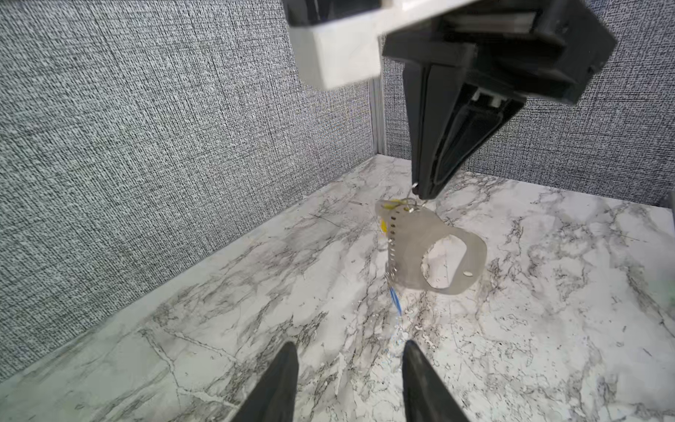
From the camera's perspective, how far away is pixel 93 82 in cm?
41.3

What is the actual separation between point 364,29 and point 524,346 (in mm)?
383

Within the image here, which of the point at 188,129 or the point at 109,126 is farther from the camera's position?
the point at 188,129

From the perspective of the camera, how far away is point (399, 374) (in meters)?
0.30

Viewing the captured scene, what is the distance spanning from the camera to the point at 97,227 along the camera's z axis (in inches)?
18.14

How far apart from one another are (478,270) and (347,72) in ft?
1.35

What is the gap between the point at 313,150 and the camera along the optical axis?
2.488 ft

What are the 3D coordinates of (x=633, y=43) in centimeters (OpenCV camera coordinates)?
(55.5, -29.6, 44.5)

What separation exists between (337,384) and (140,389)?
0.27m

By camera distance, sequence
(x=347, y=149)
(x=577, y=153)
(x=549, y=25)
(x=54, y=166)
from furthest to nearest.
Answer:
(x=347, y=149), (x=577, y=153), (x=54, y=166), (x=549, y=25)

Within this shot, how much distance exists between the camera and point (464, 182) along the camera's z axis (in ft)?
2.12

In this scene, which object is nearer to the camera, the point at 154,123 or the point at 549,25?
the point at 549,25

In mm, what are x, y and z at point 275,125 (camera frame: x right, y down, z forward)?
(-160, -209, 657)

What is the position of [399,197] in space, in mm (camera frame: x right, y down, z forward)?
(163, -32, 637)

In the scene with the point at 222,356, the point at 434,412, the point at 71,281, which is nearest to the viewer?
the point at 434,412

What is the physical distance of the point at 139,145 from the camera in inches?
18.70

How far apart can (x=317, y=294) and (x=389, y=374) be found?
16.6cm

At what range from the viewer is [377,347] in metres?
0.34

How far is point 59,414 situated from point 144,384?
0.341 ft

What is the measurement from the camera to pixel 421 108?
0.15 metres

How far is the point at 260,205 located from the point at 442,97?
603mm

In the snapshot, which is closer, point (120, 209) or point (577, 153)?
point (120, 209)

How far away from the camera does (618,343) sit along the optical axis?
0.938 feet
